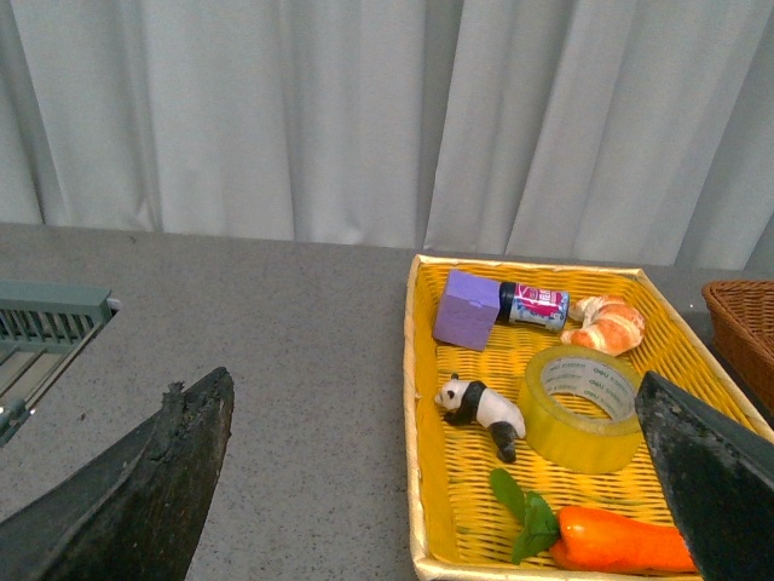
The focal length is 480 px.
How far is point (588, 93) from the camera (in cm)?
60.1
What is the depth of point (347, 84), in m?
0.621
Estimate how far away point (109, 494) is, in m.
0.065
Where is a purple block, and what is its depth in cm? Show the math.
Location: (468, 308)
Endpoints: (458, 345), (477, 276)
Size in pixels = √((477 − 458)² + (345 − 276)²) = 72 px
True size ≈ 7.9 cm
Distance from the camera = focal length × true size ÷ size in pixels = 480 × 7.9 ÷ 72 = 52.7 cm
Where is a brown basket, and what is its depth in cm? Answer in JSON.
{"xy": [740, 305], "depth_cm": 58.4}
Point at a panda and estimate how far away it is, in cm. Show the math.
Location: (468, 400)
Endpoints: (443, 386), (516, 437)
Size in pixels = √((516 − 443)² + (437 − 386)²) = 89 px
True size ≈ 7.6 cm
Distance from the camera = focal length × true size ÷ size in pixels = 480 × 7.6 ÷ 89 = 41.0 cm
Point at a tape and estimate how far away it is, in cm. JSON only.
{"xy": [587, 444], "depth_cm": 39.4}
